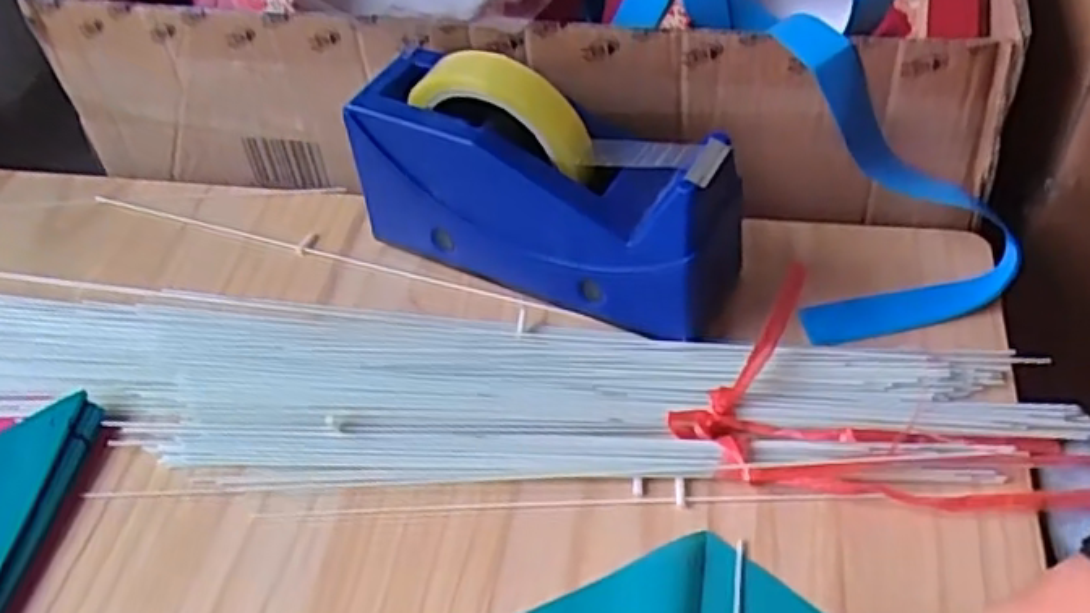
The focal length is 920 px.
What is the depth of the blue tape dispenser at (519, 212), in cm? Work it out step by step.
Opposite edges: (347, 137), (741, 251)
Real span ≈ 21.0 cm
Apparent span = sqrt((741 - 347)^2 + (251 - 137)^2) = 410 px
Distance from the camera = focal length * real span / apparent span = 920 * 21.0 / 410 = 47.1 cm
